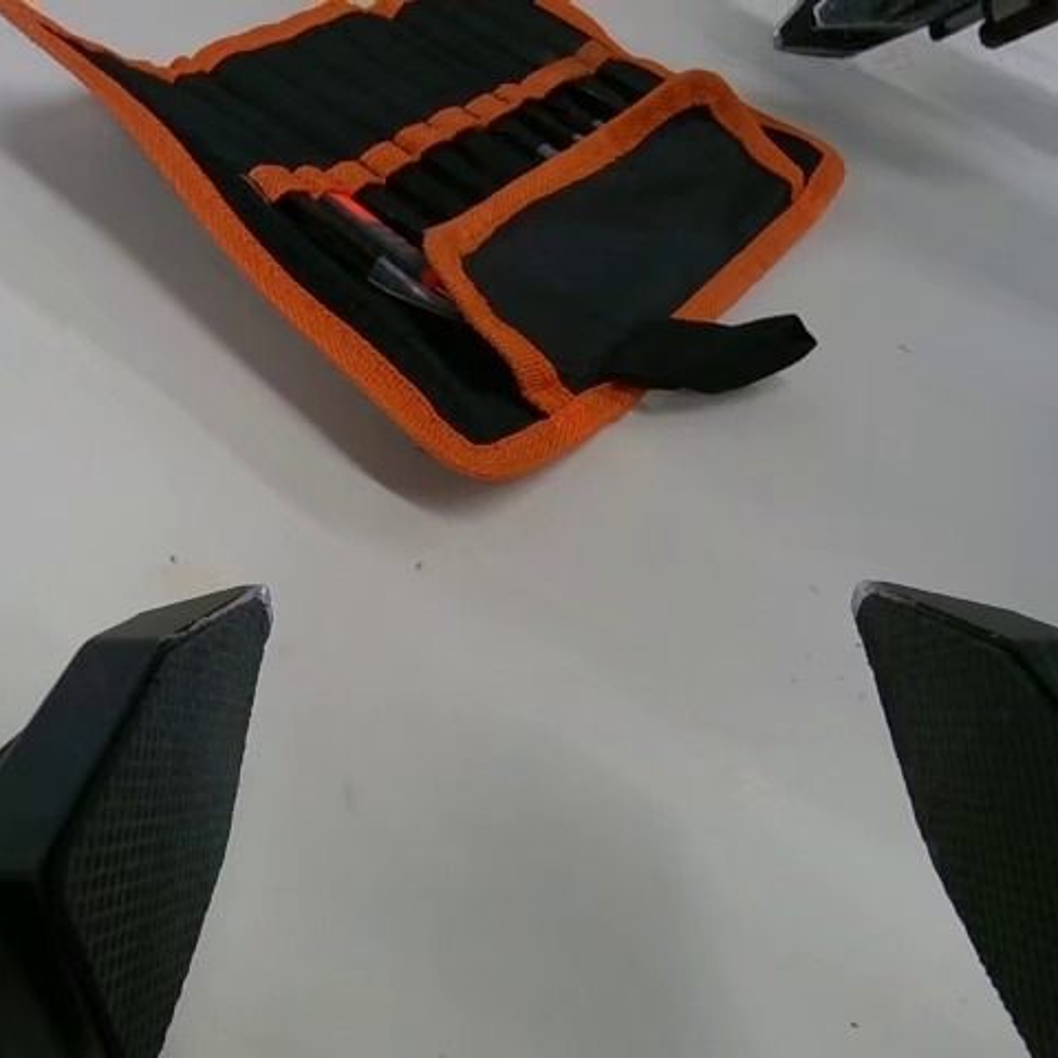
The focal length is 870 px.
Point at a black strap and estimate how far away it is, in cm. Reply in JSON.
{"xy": [664, 353], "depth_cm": 19.5}
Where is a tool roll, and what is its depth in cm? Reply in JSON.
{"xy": [508, 214], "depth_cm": 21.7}
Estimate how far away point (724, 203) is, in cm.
24.5
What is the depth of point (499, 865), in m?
0.128
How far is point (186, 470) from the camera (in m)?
0.159
